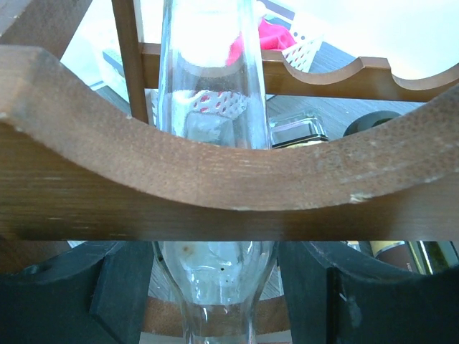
How close are the fingertips to the scalloped rail near column 46, row 168, distance-wise, in cm? Roughly is fine. Format: JSON -> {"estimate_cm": 11}
